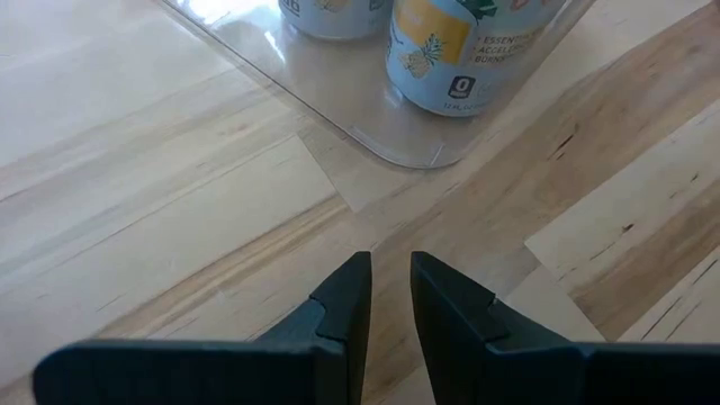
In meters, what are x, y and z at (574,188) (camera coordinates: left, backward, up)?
(-0.086, -0.147, 0.007)

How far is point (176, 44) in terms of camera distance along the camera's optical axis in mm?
164

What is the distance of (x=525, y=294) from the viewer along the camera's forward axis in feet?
0.42

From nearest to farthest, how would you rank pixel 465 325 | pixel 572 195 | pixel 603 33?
pixel 465 325 → pixel 572 195 → pixel 603 33

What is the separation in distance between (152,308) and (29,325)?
0.04 meters

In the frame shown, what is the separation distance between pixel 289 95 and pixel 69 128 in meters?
0.09

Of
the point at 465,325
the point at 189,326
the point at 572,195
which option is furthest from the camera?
the point at 572,195

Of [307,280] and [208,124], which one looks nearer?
[307,280]

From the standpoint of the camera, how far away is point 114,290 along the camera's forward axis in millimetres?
121

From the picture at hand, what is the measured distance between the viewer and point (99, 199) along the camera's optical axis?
13.3cm

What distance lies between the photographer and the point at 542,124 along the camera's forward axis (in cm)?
15.8

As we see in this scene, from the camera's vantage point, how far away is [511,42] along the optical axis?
11.4cm

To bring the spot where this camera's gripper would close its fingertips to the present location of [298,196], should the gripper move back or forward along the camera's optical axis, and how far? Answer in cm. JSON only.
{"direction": "forward", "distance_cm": 2.9}

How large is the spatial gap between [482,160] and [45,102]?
0.593ft

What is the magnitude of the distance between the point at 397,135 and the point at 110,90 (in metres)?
0.12

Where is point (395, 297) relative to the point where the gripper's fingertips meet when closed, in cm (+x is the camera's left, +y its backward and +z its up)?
(-0.1, -1.6, -1.2)

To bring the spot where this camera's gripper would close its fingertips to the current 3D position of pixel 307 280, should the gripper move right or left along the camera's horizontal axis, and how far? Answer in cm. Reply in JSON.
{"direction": "left", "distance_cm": 2.9}

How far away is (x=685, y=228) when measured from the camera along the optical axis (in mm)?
143

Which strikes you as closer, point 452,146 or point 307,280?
point 307,280

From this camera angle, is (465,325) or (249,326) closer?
(465,325)

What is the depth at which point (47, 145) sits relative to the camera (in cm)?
14.0

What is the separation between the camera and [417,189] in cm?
14.2

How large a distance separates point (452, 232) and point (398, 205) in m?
0.02

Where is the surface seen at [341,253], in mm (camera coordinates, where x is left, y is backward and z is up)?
(8, -131, -17)

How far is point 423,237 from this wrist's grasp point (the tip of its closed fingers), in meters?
0.03

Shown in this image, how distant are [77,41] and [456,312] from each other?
0.644 feet

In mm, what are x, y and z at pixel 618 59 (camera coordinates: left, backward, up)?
(-125, -177, 72)
